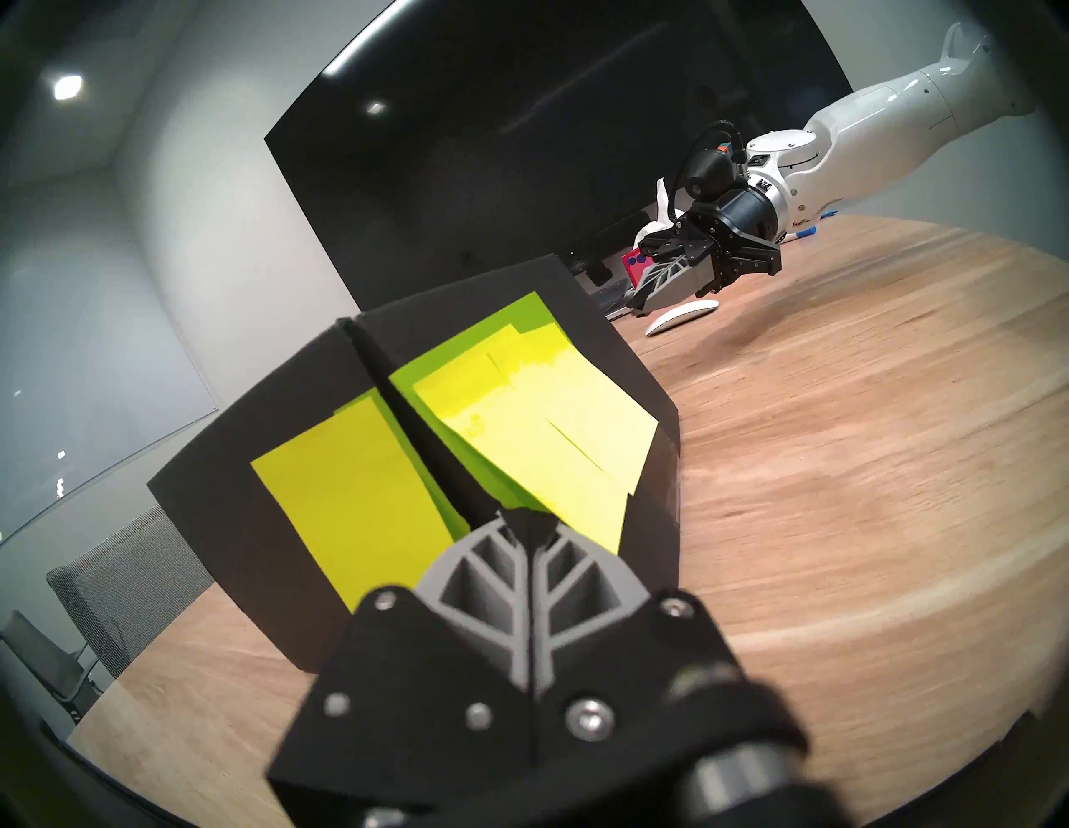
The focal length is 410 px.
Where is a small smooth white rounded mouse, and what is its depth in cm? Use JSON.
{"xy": [695, 309], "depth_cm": 56.1}
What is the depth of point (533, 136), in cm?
106.2
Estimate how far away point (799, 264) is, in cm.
55.2
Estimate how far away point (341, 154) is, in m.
1.237
